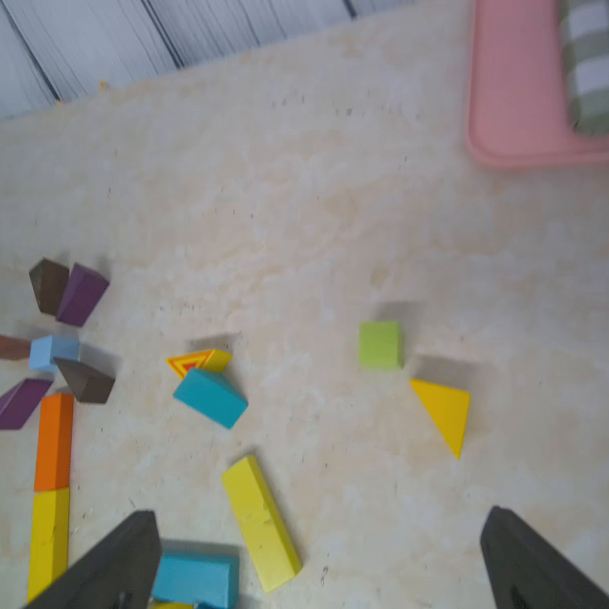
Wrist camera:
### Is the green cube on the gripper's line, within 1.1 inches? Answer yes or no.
No.

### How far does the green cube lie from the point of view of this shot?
About 9.8 inches.

